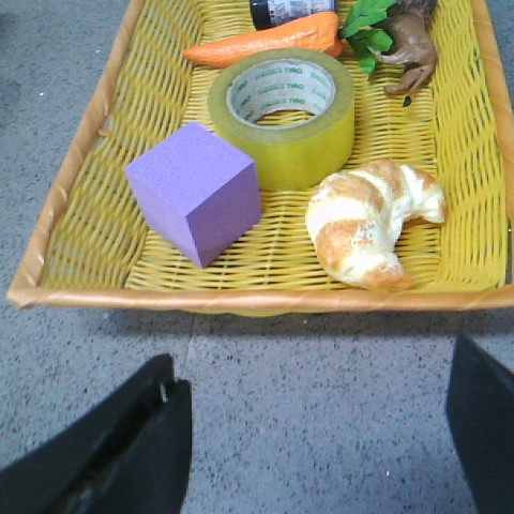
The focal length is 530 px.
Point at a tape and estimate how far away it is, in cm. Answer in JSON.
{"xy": [295, 155], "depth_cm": 36.9}
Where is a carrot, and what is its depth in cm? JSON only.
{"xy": [314, 31], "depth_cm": 45.3}
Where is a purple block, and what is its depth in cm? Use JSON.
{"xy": [195, 182], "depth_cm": 32.3}
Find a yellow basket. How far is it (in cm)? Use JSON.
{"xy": [92, 256], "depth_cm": 33.2}
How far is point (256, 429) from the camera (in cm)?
31.4
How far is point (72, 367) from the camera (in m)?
0.343
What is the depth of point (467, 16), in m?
0.423
